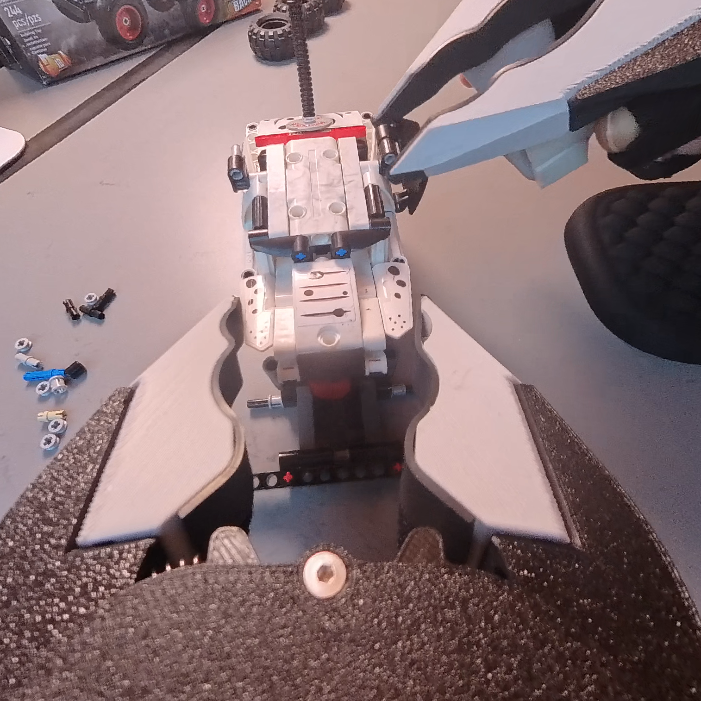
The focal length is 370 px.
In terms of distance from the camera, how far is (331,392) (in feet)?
0.523

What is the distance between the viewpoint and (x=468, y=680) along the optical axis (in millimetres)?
45

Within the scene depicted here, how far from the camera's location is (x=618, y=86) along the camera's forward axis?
0.109 metres

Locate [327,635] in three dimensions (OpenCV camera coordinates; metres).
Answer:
(-0.003, 0.035, 0.047)

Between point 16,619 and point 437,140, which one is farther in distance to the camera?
point 437,140

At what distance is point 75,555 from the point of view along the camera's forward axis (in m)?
0.057

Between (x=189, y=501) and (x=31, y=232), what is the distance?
0.312 meters

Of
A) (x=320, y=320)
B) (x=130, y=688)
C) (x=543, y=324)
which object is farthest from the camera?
(x=543, y=324)

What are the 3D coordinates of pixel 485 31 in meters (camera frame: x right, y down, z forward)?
(0.050, -0.119, 0.137)

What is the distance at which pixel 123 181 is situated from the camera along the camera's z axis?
0.291 meters

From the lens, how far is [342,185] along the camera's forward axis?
0.504ft

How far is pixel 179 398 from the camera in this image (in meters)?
0.086

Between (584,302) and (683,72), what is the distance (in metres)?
0.138

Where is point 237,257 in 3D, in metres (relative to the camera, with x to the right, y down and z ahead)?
(-0.078, -0.064, 0.250)

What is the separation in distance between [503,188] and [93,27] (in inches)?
16.99

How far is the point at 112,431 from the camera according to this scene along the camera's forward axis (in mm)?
78

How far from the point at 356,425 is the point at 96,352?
0.529ft

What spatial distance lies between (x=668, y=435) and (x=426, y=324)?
0.503ft

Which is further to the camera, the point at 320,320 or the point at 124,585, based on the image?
the point at 320,320

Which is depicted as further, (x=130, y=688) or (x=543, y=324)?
(x=543, y=324)

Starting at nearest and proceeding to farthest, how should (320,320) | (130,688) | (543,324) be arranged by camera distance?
1. (130,688)
2. (320,320)
3. (543,324)

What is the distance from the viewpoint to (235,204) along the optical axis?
0.903ft
